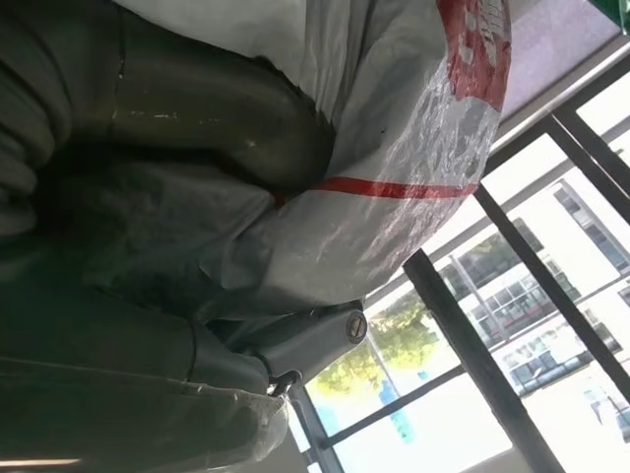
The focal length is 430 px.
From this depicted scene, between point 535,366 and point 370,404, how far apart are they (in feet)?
4.052

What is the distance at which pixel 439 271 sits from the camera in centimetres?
300.7

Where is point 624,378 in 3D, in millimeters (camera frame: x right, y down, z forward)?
(1776, 817, 2340)

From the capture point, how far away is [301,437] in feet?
10.907

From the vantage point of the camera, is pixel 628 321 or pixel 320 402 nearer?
pixel 628 321

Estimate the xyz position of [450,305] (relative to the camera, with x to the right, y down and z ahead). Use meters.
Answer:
(0.934, 0.479, 2.886)

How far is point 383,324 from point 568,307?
4.200 feet

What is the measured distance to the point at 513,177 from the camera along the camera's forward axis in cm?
276.5

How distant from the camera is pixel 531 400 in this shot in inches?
101.68

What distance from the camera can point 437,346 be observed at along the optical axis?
300.3cm

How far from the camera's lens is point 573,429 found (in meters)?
2.451

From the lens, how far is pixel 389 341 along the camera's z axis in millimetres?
3214

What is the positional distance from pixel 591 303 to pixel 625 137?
100.3cm

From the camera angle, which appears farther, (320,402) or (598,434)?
(320,402)

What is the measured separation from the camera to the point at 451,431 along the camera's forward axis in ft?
9.457

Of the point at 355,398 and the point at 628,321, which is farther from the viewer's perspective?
the point at 355,398

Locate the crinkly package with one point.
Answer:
[387, 148]

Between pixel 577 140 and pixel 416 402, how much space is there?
2046 millimetres
